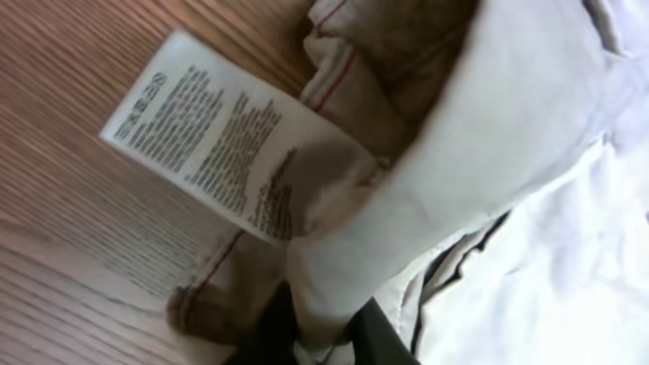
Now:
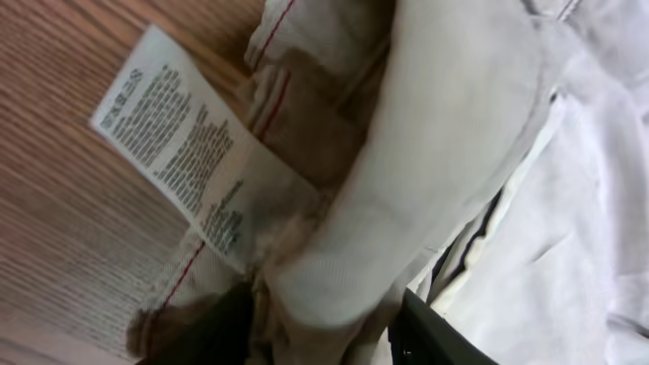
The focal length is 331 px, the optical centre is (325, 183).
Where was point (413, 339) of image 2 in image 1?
on the gripper
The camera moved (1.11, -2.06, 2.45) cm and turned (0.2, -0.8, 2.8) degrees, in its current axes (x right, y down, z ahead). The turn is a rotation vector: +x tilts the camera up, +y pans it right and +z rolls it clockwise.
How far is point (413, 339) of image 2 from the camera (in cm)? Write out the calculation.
In image 1: it moves with the camera, so can't triangulate
Depth ~ 7.5 cm
